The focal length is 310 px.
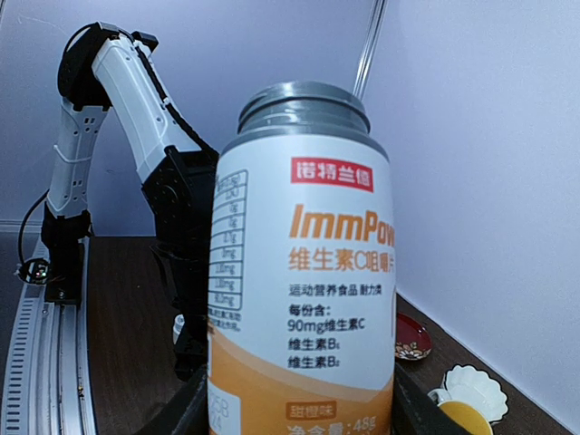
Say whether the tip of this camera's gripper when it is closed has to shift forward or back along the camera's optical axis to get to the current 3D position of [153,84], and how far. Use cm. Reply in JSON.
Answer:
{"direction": "forward", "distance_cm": 19.9}

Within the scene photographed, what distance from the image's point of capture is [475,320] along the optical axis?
0.596 meters

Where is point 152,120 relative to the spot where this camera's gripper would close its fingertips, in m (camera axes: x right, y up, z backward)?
(-0.139, 0.147, -0.174)

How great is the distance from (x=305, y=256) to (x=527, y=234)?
0.665m

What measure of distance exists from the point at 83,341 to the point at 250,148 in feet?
1.534

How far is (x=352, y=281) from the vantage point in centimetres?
6.5

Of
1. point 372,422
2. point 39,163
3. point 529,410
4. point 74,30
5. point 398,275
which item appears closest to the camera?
point 372,422

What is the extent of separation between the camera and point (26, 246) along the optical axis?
0.493m

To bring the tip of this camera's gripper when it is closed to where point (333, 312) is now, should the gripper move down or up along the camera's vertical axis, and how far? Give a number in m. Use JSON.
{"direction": "up", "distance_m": 0.034}

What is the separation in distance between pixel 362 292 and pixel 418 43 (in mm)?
906

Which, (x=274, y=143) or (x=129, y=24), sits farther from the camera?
(x=129, y=24)

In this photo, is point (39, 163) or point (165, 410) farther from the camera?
point (39, 163)

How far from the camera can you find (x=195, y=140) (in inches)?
11.79

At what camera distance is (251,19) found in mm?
664

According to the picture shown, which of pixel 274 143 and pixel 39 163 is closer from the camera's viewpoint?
pixel 274 143

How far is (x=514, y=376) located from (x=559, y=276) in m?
0.242

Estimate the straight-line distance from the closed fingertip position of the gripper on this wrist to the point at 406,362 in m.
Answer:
0.520

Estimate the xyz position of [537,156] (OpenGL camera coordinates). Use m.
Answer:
(0.512, 0.124, -0.498)

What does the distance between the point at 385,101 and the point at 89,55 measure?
2.583 ft

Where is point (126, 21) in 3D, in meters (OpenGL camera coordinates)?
(-0.370, 0.428, -0.514)

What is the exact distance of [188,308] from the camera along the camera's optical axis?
0.976ft

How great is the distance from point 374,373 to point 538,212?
0.654 m

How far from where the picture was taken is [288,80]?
79.7 cm

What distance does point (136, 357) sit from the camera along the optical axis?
37.6 cm

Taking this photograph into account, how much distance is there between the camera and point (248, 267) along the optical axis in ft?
0.216

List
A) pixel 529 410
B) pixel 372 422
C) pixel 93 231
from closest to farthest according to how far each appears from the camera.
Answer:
pixel 372 422
pixel 529 410
pixel 93 231

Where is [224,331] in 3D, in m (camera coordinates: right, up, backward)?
(-0.016, -0.027, -0.066)
